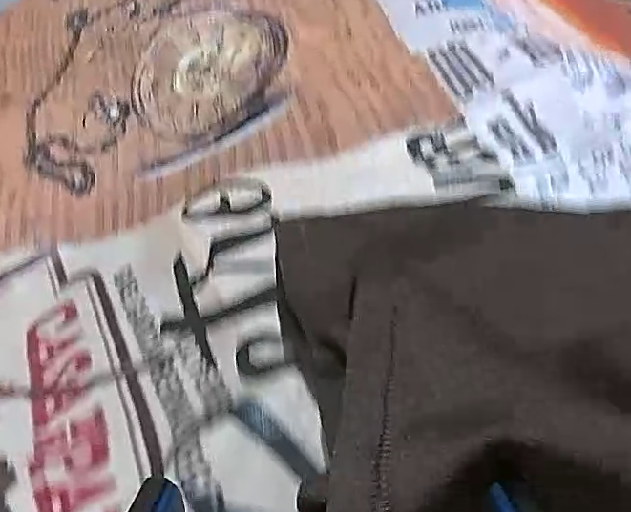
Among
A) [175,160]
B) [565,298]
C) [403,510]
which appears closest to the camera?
[403,510]

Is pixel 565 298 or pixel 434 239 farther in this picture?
pixel 434 239

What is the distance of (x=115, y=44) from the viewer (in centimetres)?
45.7

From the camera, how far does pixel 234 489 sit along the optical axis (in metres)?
0.182

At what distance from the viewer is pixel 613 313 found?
192 mm

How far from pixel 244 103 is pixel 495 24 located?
208 mm

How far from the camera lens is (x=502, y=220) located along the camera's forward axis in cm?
24.0

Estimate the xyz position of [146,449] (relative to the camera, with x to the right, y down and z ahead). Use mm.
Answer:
(-68, 76, 218)

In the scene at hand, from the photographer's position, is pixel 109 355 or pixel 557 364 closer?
pixel 557 364

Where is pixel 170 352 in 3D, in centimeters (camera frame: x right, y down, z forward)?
(-6.9, 4.5, 26.9)

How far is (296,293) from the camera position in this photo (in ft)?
0.742

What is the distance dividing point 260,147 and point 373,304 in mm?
209

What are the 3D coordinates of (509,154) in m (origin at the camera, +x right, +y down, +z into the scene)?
(0.106, -0.058, 0.310)

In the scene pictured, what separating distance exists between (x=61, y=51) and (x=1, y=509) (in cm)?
40.2

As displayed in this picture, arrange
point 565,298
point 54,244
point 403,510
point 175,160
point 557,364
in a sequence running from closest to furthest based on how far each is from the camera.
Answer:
1. point 403,510
2. point 557,364
3. point 565,298
4. point 54,244
5. point 175,160

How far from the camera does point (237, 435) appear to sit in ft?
0.645

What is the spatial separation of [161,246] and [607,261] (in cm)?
23.8

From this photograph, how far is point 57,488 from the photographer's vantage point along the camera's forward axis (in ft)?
0.656

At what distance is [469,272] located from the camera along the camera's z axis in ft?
0.705

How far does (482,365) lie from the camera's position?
0.171 metres

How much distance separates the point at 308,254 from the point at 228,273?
0.064 meters

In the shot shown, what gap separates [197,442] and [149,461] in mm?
30
